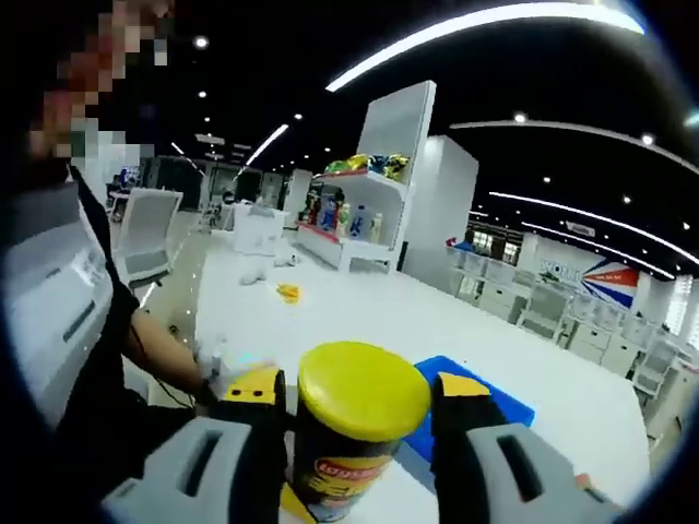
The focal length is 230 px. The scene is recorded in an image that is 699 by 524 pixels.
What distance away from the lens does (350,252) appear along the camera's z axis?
1.18 metres

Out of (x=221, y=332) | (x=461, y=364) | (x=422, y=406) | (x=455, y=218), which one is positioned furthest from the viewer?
(x=455, y=218)

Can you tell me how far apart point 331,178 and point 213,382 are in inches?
57.64

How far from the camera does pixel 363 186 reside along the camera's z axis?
1355 mm

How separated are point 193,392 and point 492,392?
1.550 feet

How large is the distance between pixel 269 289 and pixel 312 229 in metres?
0.73

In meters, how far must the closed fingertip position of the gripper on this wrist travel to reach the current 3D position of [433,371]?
0.33

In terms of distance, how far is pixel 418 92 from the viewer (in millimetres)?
1225

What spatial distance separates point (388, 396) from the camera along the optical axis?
3.32 inches

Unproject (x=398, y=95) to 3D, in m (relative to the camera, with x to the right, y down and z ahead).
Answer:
(0.281, -1.277, 1.405)

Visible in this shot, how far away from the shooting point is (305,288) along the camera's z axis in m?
0.82

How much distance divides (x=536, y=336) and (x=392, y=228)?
1.00m

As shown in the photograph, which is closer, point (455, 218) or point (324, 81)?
point (324, 81)

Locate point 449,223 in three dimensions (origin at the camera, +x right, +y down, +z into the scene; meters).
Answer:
(1.302, -0.583, 3.201)

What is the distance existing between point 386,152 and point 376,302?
111.8cm

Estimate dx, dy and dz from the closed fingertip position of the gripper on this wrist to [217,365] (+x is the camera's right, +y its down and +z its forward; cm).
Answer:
(-13.7, 3.5, 3.1)

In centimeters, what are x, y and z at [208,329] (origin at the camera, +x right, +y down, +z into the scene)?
(-33.1, 14.4, 40.3)

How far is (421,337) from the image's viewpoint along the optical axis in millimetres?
637

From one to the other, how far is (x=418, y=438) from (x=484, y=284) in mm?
2465

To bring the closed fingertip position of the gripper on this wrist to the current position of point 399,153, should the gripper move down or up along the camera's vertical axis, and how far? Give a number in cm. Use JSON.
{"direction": "up", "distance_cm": 76.5}

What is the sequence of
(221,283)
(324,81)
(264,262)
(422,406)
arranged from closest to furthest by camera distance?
(422,406) → (221,283) → (264,262) → (324,81)

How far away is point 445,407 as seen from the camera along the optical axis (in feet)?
0.22

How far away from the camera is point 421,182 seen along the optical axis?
3.01m

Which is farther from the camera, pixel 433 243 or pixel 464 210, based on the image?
pixel 464 210

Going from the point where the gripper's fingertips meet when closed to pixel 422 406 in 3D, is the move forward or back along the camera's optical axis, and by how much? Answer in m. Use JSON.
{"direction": "back", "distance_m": 0.047}

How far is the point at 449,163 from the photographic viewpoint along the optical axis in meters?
2.92

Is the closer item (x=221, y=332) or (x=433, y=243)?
(x=221, y=332)
